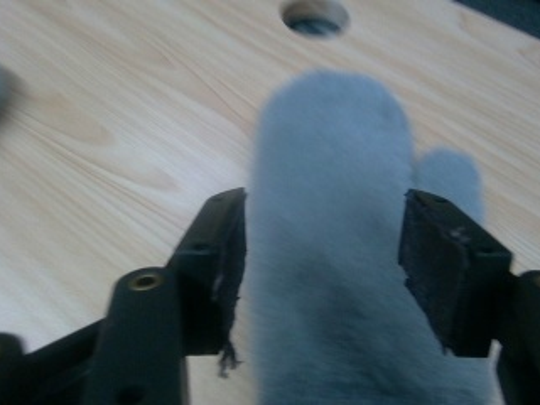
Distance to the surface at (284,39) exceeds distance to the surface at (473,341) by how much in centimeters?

17.7 centimeters

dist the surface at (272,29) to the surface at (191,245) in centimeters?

22.2 centimeters

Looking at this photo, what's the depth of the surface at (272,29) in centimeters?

25.5 centimeters

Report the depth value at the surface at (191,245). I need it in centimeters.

7.4 centimeters

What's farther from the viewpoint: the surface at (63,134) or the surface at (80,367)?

the surface at (63,134)

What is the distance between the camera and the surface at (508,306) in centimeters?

6.7 centimeters

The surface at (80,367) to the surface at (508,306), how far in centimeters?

7.8 centimeters

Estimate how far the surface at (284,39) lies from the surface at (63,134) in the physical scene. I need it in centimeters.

15.0 centimeters

